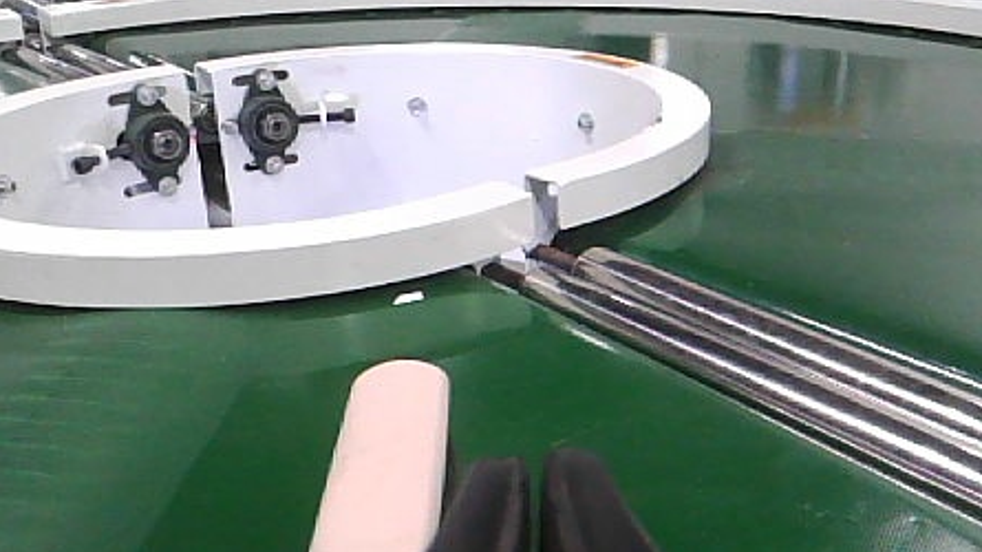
### How far must the end effector move forward until its tips are level with the broom seen at <374, 508>?
(A) 184 mm
(B) 105 mm
(C) 321 mm
A

### how much left or right till im lined up with the broom seen at <374, 508>
(A) 45 mm right
(B) 45 mm left
B

